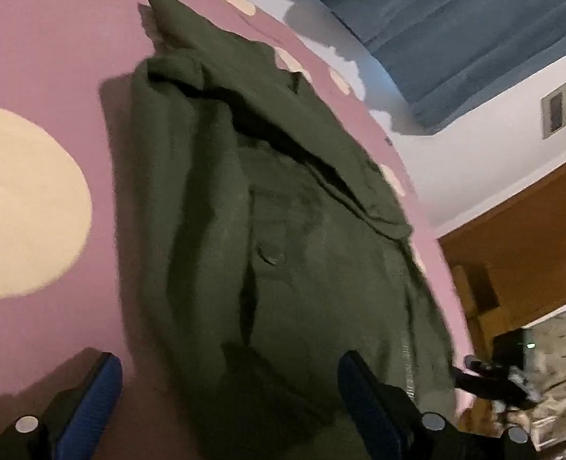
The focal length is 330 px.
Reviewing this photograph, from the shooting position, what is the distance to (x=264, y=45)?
0.45 metres

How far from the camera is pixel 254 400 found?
0.12m

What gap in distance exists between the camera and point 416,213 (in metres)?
0.84

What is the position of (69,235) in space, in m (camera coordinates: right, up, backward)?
(-0.084, 0.000, -0.111)

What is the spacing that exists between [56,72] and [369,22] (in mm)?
957

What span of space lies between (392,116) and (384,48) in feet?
1.33

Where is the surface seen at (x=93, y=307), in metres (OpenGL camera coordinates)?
(-0.070, -0.028, -0.105)

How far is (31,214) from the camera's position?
0.10 m

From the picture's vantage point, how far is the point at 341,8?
2.546ft

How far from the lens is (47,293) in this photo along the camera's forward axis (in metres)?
0.09

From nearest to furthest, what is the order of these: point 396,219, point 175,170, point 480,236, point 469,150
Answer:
1. point 175,170
2. point 396,219
3. point 469,150
4. point 480,236

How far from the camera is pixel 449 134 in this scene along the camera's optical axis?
1468mm

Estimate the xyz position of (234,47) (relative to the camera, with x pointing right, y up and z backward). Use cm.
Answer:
(-5.1, 23.0, -36.5)

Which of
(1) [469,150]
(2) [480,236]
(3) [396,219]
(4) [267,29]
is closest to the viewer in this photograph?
(3) [396,219]

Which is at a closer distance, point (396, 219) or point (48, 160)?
point (48, 160)

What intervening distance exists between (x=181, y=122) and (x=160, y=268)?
105mm

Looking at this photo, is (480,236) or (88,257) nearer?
(88,257)

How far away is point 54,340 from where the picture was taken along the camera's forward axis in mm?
86

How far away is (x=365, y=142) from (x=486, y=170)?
1.52 m

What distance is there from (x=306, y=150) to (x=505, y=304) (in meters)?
2.17

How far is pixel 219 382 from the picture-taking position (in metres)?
0.12

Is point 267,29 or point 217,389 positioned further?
point 267,29

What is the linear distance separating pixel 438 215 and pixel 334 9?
1.75m
